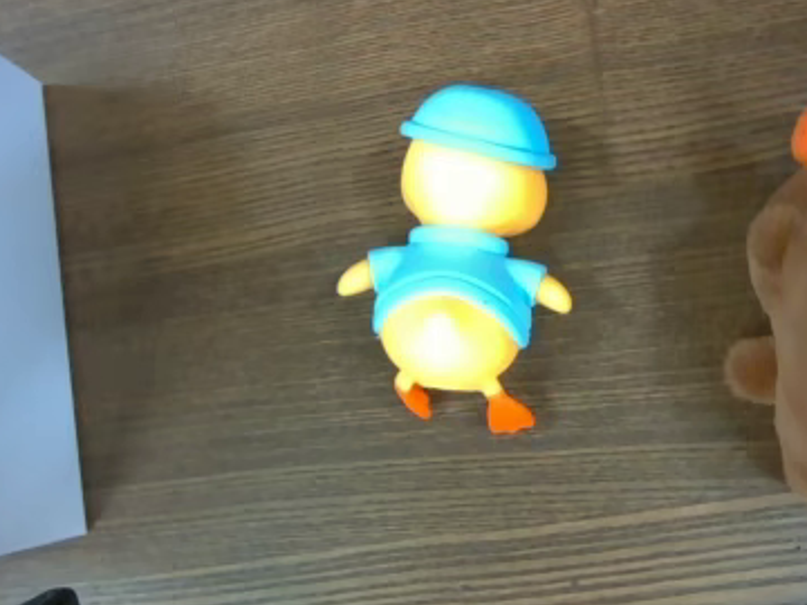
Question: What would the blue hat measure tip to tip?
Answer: ~42mm.

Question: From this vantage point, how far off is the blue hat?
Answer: ~236mm.

